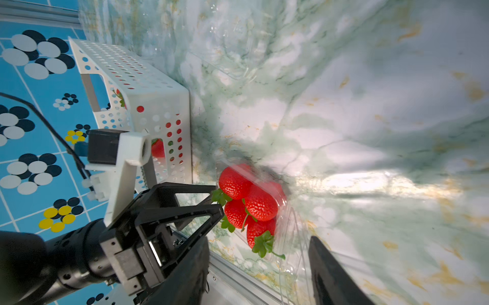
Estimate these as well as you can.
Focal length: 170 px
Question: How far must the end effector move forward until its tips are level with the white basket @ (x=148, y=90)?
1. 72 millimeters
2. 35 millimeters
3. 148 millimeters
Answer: 3

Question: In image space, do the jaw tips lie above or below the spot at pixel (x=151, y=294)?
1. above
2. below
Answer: 1

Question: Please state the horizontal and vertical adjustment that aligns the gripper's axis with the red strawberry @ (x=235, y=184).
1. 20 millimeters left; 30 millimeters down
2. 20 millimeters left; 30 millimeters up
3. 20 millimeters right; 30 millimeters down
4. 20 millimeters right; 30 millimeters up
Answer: 1

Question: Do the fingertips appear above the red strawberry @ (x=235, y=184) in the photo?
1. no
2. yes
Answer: 1

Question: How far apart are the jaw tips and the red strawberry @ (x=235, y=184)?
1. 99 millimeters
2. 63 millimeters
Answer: 1

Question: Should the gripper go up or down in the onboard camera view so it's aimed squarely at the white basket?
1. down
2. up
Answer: 2

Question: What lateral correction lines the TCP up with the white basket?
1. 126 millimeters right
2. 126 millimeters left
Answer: 2

